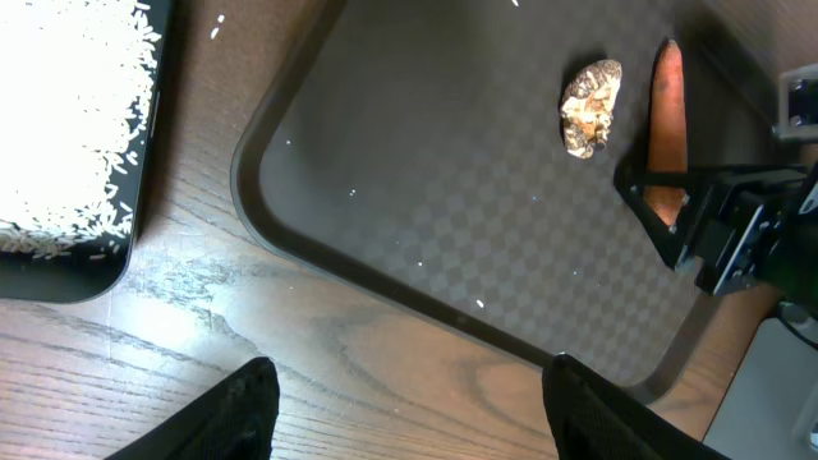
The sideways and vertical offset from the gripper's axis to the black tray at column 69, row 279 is 6.7 inches to the left and 1.5 inches down.
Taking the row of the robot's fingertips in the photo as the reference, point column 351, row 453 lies below it.
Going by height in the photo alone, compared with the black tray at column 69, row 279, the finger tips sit lower.
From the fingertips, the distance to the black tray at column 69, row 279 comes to 7.9 inches.
